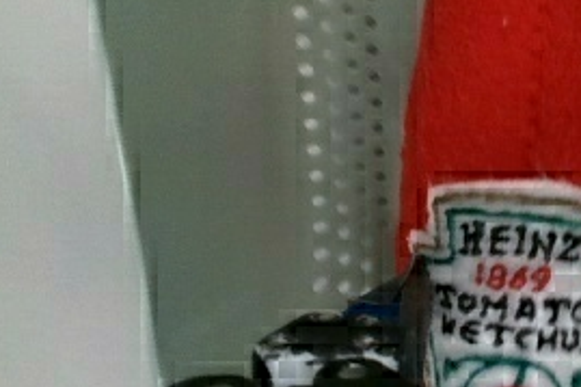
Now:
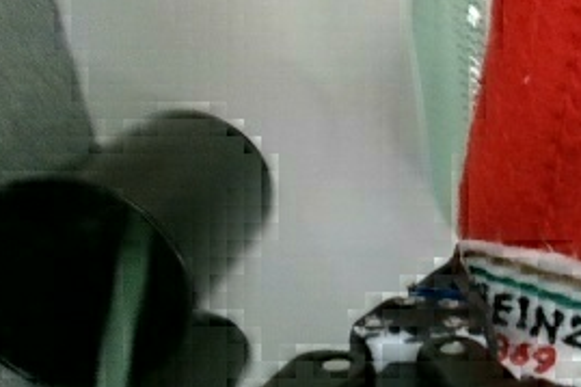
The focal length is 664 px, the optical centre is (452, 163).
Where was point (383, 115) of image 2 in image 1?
out of view
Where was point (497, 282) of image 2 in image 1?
moved
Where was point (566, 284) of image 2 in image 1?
moved
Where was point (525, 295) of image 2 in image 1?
moved
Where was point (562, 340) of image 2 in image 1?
moved
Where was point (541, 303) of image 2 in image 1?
moved
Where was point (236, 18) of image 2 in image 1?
out of view
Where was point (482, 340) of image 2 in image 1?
on the gripper
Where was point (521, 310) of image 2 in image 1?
moved
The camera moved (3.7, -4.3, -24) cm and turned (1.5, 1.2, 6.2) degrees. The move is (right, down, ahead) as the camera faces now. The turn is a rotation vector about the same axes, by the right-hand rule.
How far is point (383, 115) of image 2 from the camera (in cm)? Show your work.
In image 1: out of view, so can't triangulate
Depth by eye ≈ 40.2 cm
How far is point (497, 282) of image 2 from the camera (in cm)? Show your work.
In image 1: it moved, so can't triangulate
Depth by eye ≈ 13.8 cm
